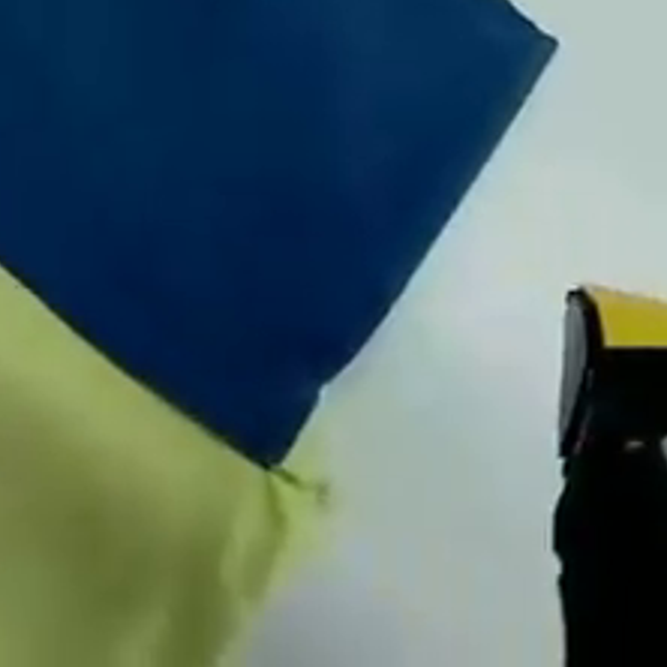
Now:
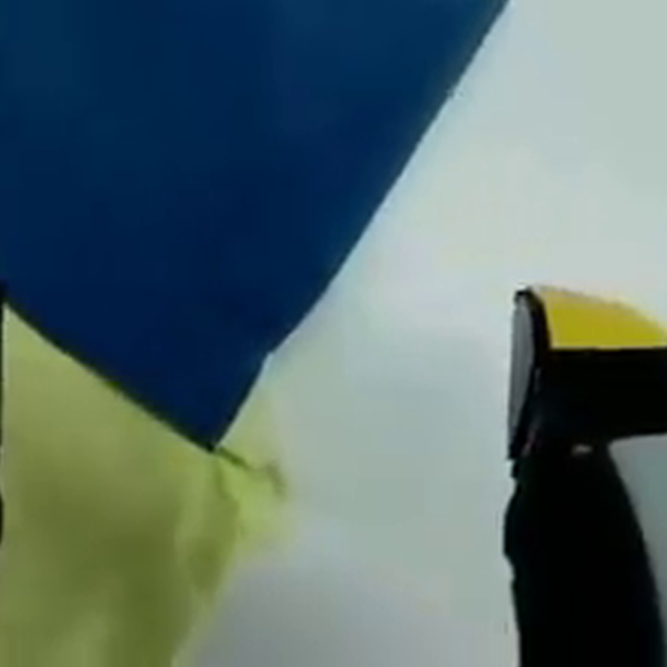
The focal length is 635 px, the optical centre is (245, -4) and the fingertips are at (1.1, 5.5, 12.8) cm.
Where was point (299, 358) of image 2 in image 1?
[354, 388]
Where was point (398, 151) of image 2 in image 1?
[454, 188]
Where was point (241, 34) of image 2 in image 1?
[303, 69]
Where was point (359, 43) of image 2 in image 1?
[417, 82]
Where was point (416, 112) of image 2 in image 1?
[471, 152]
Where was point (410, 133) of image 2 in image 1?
[465, 172]
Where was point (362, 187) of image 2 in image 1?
[417, 223]
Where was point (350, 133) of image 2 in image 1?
[408, 171]
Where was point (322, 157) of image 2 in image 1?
[378, 194]
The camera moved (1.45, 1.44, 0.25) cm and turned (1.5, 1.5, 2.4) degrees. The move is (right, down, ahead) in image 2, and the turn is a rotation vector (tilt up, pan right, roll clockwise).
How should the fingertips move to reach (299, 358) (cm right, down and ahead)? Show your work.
In image 1: (354, 388)
Lens distortion: too large to triangulate
Depth by eye ~ 13.5 cm
Right of the camera ~ 1.3 cm
Down from the camera ~ 8.7 cm
From the fingertips = (right, down, depth) - fingertips = (1.3, 8.7, 13.5) - (1.1, 5.5, 12.8) = (0.2, 3.2, 0.7) cm
Between the fingers? no
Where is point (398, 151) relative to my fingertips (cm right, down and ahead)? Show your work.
In image 1: (454, 188)
Lens distortion: too large to triangulate
Depth by eye ~ 15.8 cm
Right of the camera ~ 4.0 cm
Down from the camera ~ 4.0 cm
From the fingertips = (right, down, depth) - fingertips = (4.0, 4.0, 15.8) - (1.1, 5.5, 12.8) = (2.9, -1.5, 3.0) cm
Between the fingers? no
